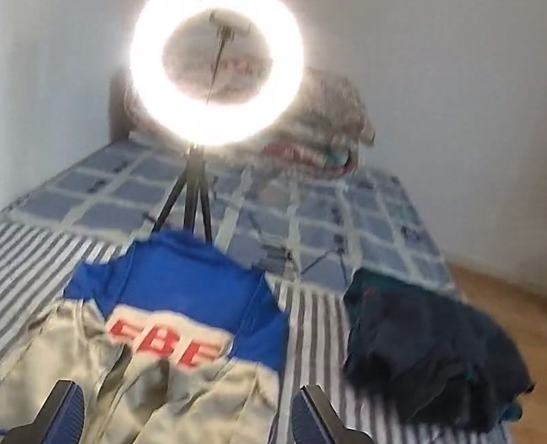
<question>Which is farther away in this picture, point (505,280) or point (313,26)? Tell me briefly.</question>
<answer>Point (505,280), I'd say.</answer>
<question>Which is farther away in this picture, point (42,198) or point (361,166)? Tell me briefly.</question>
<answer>Point (361,166), I'd say.</answer>
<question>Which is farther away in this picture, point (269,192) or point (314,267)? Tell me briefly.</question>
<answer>Point (269,192), I'd say.</answer>
